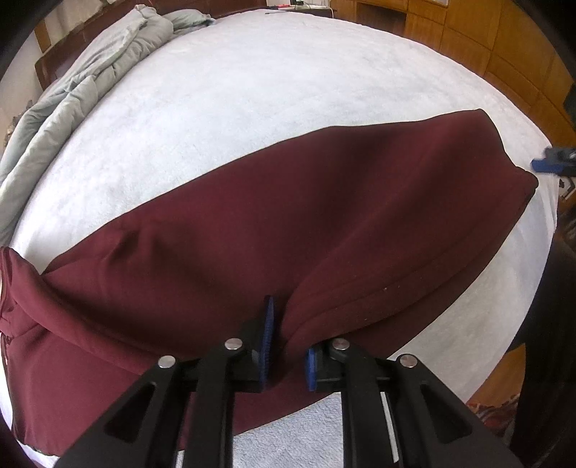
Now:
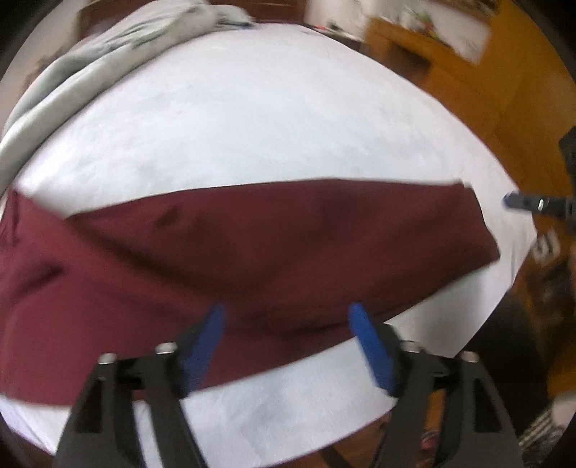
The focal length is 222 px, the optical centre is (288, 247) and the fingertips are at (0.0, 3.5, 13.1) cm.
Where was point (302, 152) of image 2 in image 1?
[284, 120]
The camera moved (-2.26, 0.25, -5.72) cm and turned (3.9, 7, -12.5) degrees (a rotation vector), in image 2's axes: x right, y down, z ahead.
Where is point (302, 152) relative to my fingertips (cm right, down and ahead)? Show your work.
In image 1: (284, 120)
Lens distortion: significant, but it mostly cancels in the depth
With the camera's turn undone = (284, 120) rotated by (-3.9, -7, 12.5) degrees = (283, 138)
Parallax in x = 283 - 302 = -19 px
Pixels from centre = 283 - 288 = -5 px
Depth = (focal length * move right - pixels from centre * move ahead) / parallax = (222 * (-2.26) - (-5) * (-5.72)) / (-19) = (-501.72 - 28.6) / (-19) = -530.32 / (-19) = 27.9 cm
Right of the camera ~ 1.8 cm
Down from the camera ~ -12.7 cm
Offset = (right, down, depth) - fingertips = (1.8, -12.7, 27.9) - (0.0, 3.5, 13.1) = (1.8, -16.2, 14.8) cm
Between the fingers? no
